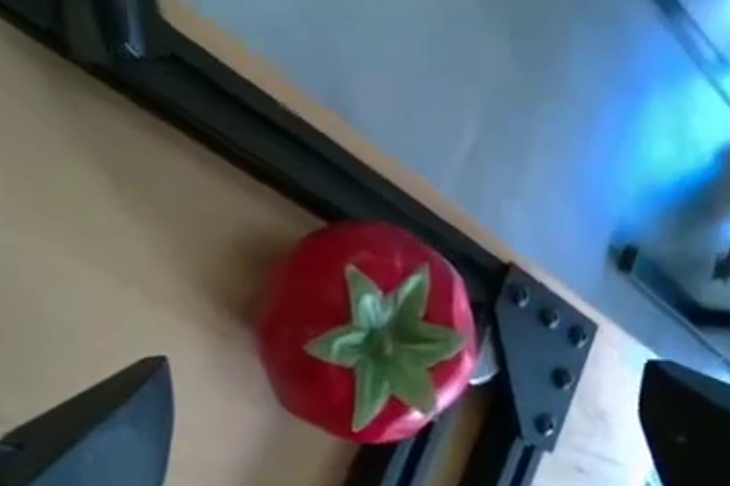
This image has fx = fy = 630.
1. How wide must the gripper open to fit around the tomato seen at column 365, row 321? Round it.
3 inches
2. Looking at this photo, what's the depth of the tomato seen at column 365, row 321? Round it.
7 inches
